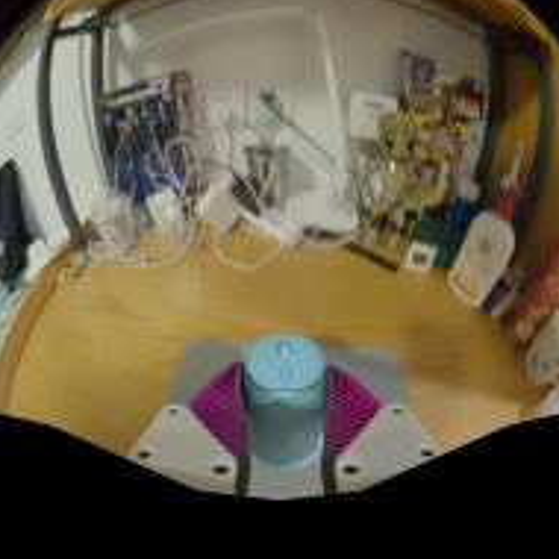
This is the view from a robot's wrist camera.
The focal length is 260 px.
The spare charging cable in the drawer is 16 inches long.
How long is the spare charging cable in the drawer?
16 inches
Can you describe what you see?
My gripper is around a computer mouse on a wooden desk, with tangled white cables, a lamp, a figurine and bottles towards the back.
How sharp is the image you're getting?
It's rather soft and low in resolution, so fine details are blurry.
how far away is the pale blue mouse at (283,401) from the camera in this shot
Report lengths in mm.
Roughly 123 mm.
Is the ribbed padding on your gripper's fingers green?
No, it's magenta.
